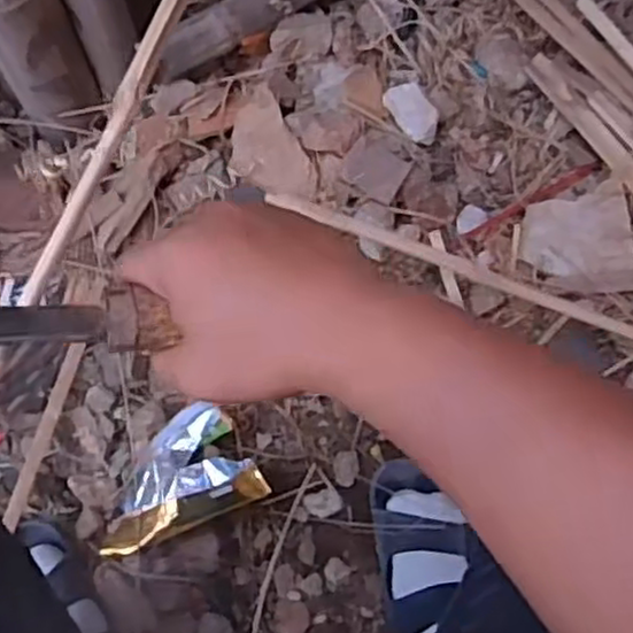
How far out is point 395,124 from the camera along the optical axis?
0.783 meters

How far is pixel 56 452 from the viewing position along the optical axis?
723 mm

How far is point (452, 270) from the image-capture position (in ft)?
2.563

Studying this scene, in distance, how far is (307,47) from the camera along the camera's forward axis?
789 mm

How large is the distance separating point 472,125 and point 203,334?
0.536 meters

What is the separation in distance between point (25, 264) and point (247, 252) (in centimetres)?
47.3

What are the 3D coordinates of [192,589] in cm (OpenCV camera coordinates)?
(-11.0, 23.9, 71.9)

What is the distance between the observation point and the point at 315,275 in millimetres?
335

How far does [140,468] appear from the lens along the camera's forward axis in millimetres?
710

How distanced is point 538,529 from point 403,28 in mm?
633

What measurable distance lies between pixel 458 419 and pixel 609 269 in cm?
52.4

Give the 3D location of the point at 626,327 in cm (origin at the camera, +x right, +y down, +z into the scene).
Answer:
(27.9, 1.0, 76.0)

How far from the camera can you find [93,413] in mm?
743

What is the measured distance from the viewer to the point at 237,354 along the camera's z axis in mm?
347

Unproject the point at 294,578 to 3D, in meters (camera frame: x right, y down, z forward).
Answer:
(-0.021, 0.232, 0.734)

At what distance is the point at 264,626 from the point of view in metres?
0.722

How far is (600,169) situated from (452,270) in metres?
0.176
